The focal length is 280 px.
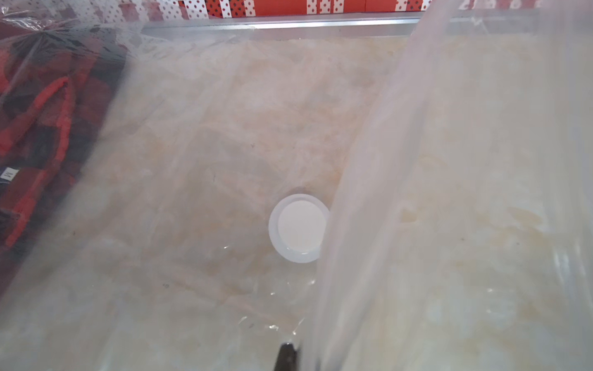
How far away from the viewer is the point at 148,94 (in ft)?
1.004

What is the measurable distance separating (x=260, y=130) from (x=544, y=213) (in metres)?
0.265

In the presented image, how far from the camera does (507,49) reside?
31.7 cm

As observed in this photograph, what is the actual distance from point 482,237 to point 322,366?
16.5cm

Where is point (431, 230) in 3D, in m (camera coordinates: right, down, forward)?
(0.116, 0.037, 0.238)

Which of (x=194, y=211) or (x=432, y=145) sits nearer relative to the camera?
(x=194, y=211)

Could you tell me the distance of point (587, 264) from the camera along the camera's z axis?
223 millimetres

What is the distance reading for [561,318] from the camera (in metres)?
0.208

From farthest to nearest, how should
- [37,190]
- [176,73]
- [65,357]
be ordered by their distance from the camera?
[176,73]
[37,190]
[65,357]

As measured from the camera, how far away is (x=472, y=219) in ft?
0.790

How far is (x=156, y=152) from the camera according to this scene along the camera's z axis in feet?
0.906

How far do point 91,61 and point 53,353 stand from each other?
11.26 inches

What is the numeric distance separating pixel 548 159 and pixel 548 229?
0.066 meters

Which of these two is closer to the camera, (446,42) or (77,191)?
(77,191)

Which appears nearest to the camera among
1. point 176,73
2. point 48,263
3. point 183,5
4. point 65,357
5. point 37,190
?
point 65,357

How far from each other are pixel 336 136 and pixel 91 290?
25.1cm

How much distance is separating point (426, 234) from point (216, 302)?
0.183 m

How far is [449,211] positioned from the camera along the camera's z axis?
0.244 metres

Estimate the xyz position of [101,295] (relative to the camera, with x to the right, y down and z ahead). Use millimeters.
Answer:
(-161, 85, 223)

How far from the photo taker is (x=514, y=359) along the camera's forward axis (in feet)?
0.650

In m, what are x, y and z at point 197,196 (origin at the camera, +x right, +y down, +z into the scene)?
(-0.092, 0.010, 0.256)

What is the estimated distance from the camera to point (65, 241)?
0.793 ft
